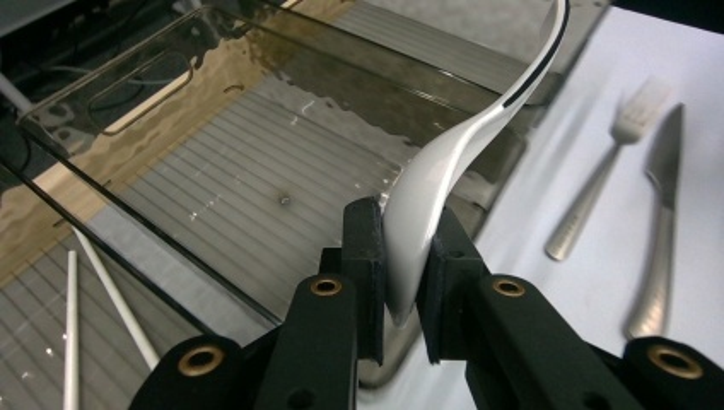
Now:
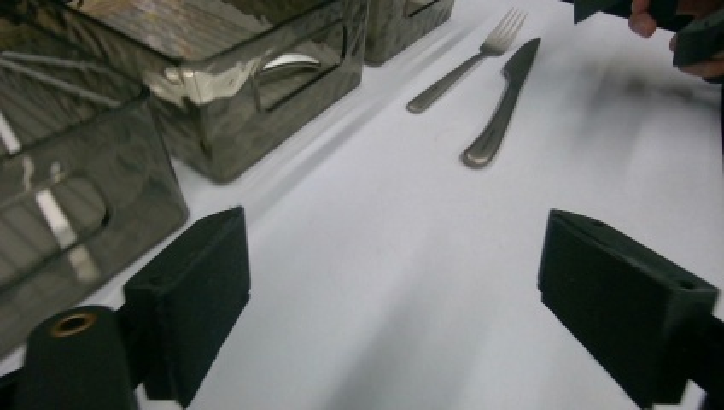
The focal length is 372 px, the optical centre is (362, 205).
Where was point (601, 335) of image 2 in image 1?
on the gripper
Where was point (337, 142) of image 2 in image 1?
hidden
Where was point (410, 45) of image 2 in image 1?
[529, 139]
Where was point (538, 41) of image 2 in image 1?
[681, 112]
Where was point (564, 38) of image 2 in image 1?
[710, 102]
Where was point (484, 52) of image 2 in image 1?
[618, 142]
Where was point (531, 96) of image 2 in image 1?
[689, 213]
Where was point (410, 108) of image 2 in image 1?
[549, 253]
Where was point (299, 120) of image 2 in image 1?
hidden
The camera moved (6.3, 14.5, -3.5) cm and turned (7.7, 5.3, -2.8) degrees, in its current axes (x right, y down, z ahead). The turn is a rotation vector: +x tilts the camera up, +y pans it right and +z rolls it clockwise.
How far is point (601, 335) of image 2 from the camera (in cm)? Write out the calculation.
Same point in image 1: it moves with the camera, so can't triangulate
Depth ≈ 7.7 cm
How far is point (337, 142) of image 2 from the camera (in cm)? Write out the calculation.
Same point in image 1: hidden, so can't triangulate
Depth ≈ 25.3 cm
